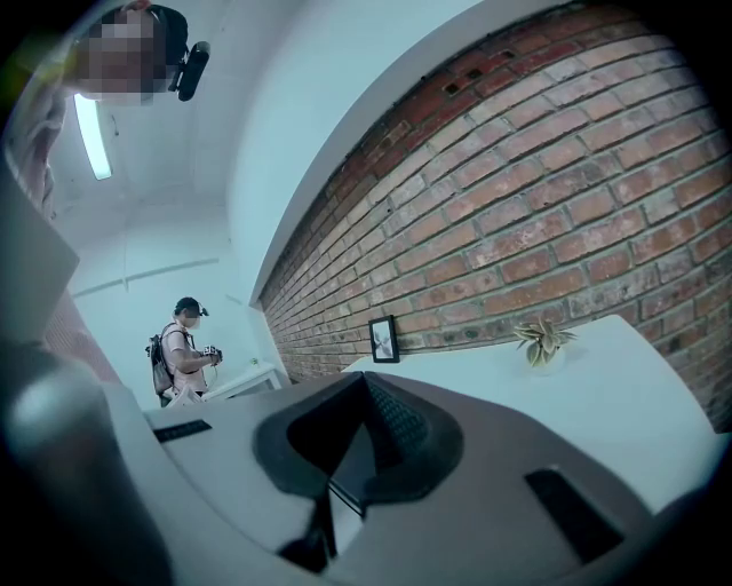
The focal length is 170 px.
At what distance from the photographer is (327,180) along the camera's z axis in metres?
0.57

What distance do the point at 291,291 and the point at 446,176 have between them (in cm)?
106.4

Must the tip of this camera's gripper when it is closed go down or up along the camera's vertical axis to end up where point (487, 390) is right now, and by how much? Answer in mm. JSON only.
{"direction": "down", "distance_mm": 118}

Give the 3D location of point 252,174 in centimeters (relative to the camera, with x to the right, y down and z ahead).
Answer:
(-76.3, -76.4, 89.0)

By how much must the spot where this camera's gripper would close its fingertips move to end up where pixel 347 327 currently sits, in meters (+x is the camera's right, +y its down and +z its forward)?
(-0.084, 0.113, 0.638)

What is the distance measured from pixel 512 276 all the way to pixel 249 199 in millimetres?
1447

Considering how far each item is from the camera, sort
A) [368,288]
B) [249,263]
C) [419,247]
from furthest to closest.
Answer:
[249,263] > [368,288] > [419,247]

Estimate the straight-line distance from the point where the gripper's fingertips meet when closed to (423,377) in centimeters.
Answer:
34.6

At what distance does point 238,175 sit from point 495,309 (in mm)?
2024

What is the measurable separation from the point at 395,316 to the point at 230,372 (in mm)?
2042

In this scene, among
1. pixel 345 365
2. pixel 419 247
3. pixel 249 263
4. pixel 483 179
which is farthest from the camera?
pixel 249 263

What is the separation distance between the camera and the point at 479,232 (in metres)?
0.33

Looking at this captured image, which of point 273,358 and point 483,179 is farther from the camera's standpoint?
point 273,358

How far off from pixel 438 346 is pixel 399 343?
13.7 centimetres

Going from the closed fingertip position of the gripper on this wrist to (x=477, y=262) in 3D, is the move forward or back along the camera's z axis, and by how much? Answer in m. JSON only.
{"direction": "forward", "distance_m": 0.244}

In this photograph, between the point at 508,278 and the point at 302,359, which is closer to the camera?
the point at 508,278

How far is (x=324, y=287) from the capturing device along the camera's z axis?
802 mm

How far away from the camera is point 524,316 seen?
29.8 centimetres

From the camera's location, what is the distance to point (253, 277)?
1.25m

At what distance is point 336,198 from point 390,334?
534 millimetres

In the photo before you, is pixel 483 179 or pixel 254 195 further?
pixel 254 195

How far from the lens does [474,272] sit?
36.1cm

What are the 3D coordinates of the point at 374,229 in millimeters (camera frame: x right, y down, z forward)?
(22, -192, 529)

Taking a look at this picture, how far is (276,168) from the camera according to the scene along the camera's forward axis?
62.6 centimetres

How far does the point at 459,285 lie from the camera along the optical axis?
1.284ft

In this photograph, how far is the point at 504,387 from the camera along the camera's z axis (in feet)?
0.71

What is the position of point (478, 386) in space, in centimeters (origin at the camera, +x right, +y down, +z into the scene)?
(20.1, 17.5, 25.8)
